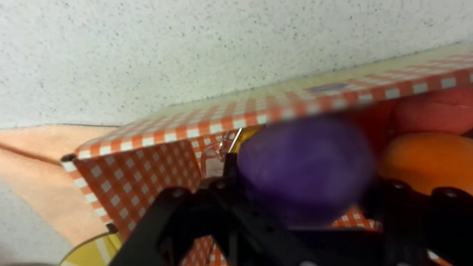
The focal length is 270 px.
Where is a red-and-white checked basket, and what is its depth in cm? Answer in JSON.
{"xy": [140, 181], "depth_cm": 17.5}
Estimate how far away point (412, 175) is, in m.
0.15
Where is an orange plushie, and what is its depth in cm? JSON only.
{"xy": [430, 162], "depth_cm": 14.6}
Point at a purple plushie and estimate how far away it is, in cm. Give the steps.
Pixel: (306, 162)
Edge pixels: (247, 185), (374, 160)
Size in the image = sqrt((374 - 247)^2 + (185 - 160)^2) = 129 px
Actual size ≈ 6.6 cm
Depth = focal length * actual size / size in the image = 270 * 6.6 / 129 = 13.8 cm
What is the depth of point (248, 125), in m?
0.12
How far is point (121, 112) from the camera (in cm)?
23.1
